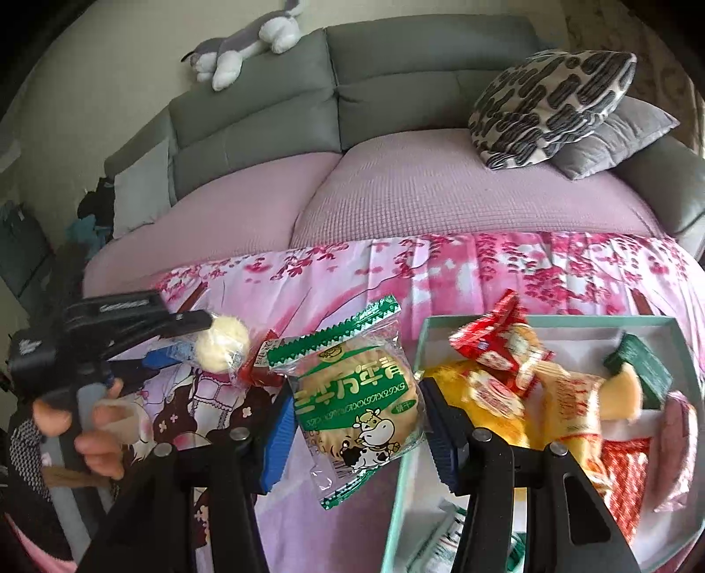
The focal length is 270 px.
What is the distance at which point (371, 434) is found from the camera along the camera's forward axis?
0.095 metres

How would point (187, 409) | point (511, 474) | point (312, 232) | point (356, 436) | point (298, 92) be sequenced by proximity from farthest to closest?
point (298, 92) > point (312, 232) > point (187, 409) > point (356, 436) > point (511, 474)

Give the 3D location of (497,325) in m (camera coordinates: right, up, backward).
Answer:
(0.096, -0.010, -0.168)

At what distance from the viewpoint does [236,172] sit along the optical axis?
2.686 ft

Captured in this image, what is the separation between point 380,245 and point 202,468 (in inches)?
12.33

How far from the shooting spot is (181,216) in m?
0.683

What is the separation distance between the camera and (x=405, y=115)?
0.656 m

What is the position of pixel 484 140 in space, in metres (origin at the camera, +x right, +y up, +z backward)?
(0.244, 0.329, -0.405)

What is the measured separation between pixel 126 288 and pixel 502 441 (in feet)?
2.808

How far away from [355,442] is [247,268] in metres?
0.332

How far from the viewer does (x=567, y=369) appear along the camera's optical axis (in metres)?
0.173

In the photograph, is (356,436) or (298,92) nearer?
(356,436)

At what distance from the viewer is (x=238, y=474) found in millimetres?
58

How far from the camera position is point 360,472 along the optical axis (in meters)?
0.095

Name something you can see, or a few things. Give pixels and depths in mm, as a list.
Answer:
- green-labelled cake packet (357, 397): 100 mm
- tray (429, 483): 152 mm

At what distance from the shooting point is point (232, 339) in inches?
9.24

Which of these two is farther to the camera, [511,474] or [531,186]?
[531,186]

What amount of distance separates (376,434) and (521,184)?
0.436 m
